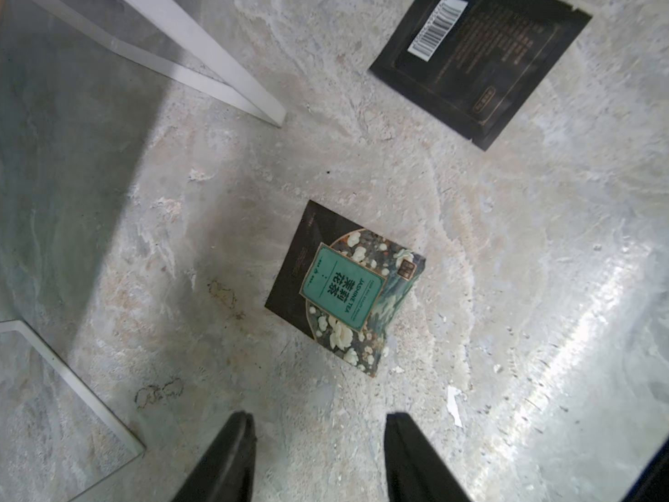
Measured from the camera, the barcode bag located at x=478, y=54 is 7in away.
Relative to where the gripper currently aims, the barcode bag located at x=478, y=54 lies 4in to the right and 4in up.
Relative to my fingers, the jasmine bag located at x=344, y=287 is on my right.
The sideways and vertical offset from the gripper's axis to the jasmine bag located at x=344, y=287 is 1in to the right and 1in down.
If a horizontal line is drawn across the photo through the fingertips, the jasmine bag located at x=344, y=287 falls above it.
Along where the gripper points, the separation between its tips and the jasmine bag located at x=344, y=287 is 4in.
